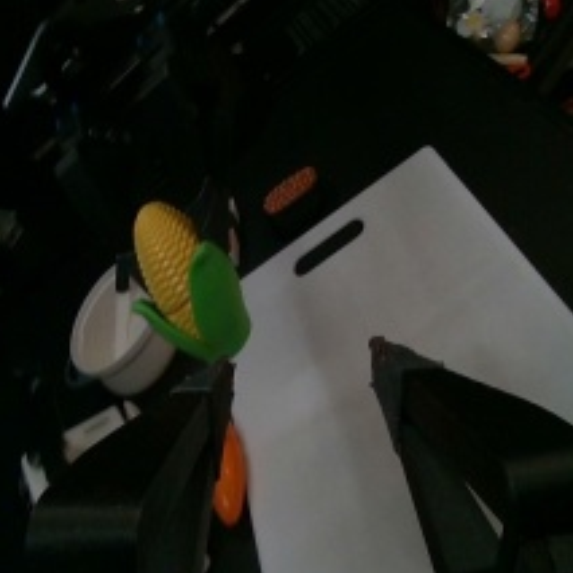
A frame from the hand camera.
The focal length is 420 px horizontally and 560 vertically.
Question: the depth at point column 275, row 294 (centimeters)?
Answer: 44.2 cm

Question: Is point column 547, row 256 more distant from the camera than 70 cm? Reply YES or NO.
Answer: NO

Question: Checking: how far is point column 329, row 230 from my camera right now (centimeters)?
Answer: 45.6 cm

Question: depth from camera for point column 450, row 68
Measure in centimeters.
Answer: 50.7 cm

Question: I want to know how far point column 533, row 359 is from the camera. Measure in centimeters.
Answer: 31.0 cm

